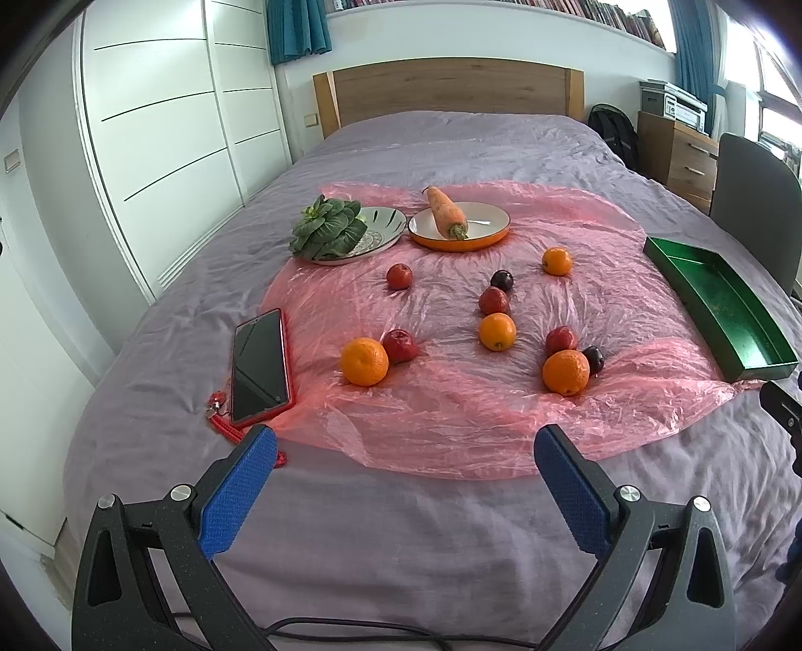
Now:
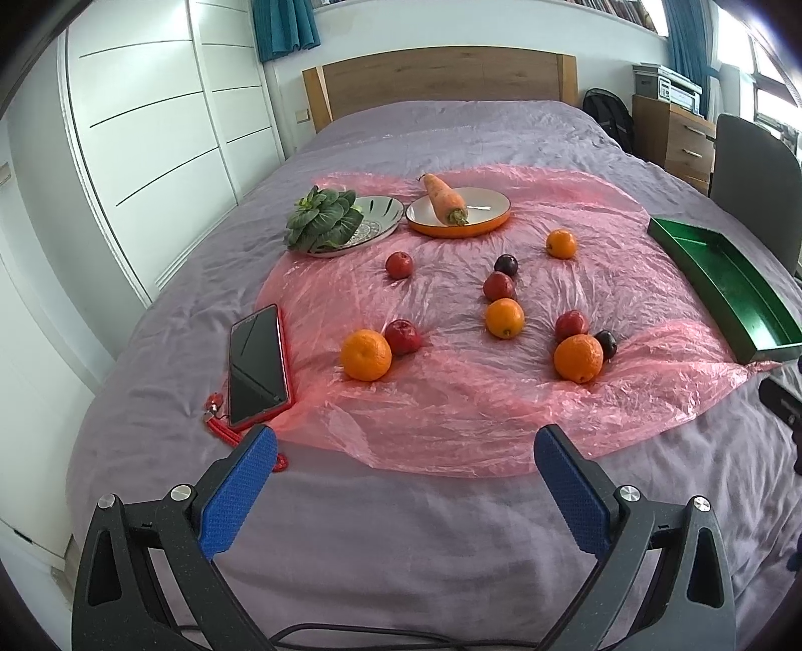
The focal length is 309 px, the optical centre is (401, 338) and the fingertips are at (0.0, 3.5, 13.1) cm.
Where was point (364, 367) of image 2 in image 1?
[362, 373]
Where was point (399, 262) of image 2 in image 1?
[400, 274]
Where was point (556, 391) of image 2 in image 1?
[542, 402]
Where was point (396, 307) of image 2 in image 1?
[395, 317]
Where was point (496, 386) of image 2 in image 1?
[485, 396]
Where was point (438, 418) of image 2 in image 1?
[429, 424]
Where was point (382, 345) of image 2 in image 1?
[380, 353]
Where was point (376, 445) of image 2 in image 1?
[371, 446]
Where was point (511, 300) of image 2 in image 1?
[504, 315]
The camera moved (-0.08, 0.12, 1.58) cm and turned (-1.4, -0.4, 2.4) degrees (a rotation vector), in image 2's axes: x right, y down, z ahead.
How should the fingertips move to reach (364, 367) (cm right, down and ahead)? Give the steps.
Match in image 1: (362, 373)
Lens distortion: small
Without the rotation = (362, 373) rotated by (1.4, 0.4, -2.4) degrees = (366, 367)
Shift in x = 366 − 364 = 2 px, too small to triangulate
Estimated depth ≈ 25.8 cm
Right of the camera = (x − centre x) × depth ÷ focal length = (364 − 401) × 25.8 ÷ 309 = -3.1 cm
Down from the camera = (y − centre y) × depth ÷ focal length = (367 − 338) × 25.8 ÷ 309 = 2.4 cm
From the fingertips = (right, down, depth) − fingertips = (-3.1, 2.4, 25.8) − (0.0, 3.5, 13.1) = (-3.1, -1.1, 12.7) cm
Between the fingers? no
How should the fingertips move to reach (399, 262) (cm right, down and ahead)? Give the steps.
Match in image 1: (400, 274)
Lens distortion: small
Without the rotation = (400, 274) rotated by (1.4, 0.4, -2.4) degrees = (399, 266)
Shift in y = 266 − 262 = 4 px, too small to triangulate
Estimated depth ≈ 35.1 cm
Right of the camera ≈ -0.2 cm
Down from the camera ≈ -8.8 cm
From the fingertips = (right, down, depth) − fingertips = (-0.2, -8.8, 35.1) − (0.0, 3.5, 13.1) = (-0.2, -12.3, 22.0) cm
Between the fingers? no
